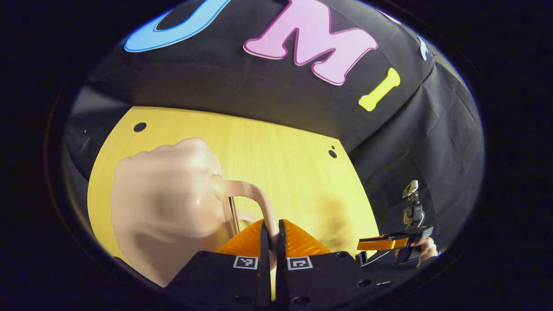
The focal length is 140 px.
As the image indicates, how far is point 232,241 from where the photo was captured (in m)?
0.086

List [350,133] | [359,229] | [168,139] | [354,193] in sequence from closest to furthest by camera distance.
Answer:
[168,139] < [359,229] < [354,193] < [350,133]

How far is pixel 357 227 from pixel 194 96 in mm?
834

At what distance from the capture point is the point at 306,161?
0.564m

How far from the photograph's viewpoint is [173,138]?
1.243ft

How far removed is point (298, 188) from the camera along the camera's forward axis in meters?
0.463

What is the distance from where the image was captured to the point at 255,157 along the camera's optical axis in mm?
473

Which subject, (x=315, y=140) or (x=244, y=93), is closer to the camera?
(x=244, y=93)

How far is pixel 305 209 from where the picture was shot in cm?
42.3

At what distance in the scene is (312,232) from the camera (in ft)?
1.223

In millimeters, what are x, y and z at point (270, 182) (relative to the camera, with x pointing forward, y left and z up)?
(435, 19, -96)

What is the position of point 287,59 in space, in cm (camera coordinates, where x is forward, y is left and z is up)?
(29.2, -2.7, 28.9)

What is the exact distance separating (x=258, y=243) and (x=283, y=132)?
1.846ft

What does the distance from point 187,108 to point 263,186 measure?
424mm

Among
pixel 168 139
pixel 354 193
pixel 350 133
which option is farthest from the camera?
pixel 350 133

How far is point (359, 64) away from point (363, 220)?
705mm

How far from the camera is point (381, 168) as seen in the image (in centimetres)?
74.3

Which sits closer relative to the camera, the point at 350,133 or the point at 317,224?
the point at 317,224

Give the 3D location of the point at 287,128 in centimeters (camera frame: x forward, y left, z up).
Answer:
(64.8, -5.1, 13.9)

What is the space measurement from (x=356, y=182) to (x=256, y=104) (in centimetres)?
61.0

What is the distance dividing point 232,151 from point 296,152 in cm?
25.3

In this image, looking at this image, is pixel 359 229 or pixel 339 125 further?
pixel 339 125

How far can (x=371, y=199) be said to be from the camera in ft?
2.496
